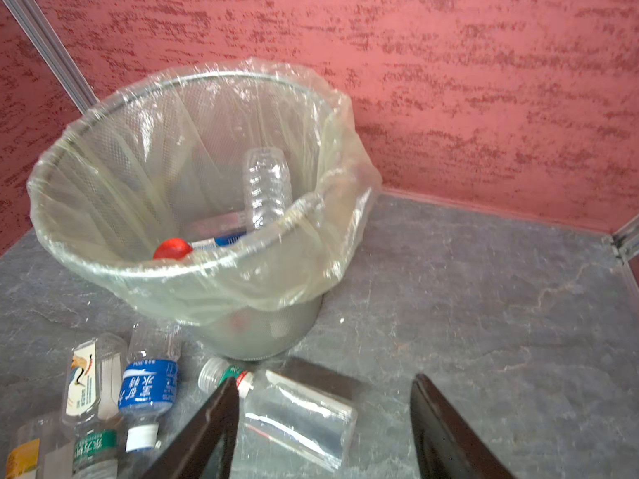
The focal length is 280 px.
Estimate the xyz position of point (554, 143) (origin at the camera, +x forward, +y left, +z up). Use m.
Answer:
(0.451, -0.385, 0.148)

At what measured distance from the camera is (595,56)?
1.169 feet

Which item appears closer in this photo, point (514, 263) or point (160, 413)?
point (160, 413)

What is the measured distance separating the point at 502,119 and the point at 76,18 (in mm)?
800

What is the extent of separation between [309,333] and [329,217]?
0.915ft

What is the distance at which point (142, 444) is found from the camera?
12.88 inches

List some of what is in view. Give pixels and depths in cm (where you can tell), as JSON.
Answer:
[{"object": "red cap", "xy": [172, 249], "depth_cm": 23.2}, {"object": "ribbed clear bottle", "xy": [266, 182]}]

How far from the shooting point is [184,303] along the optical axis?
0.204 meters

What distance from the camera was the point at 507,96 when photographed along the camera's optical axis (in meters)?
0.419

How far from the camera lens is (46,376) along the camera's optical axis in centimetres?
41.2

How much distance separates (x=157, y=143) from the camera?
33.3cm

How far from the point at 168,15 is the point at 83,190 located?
0.384m

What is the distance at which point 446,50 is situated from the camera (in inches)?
15.54

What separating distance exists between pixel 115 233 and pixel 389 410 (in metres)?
0.387

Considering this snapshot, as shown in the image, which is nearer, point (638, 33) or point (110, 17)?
point (638, 33)

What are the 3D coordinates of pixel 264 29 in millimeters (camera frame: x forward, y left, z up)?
(443, 88, 317)

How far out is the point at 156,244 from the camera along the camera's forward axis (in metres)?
0.365
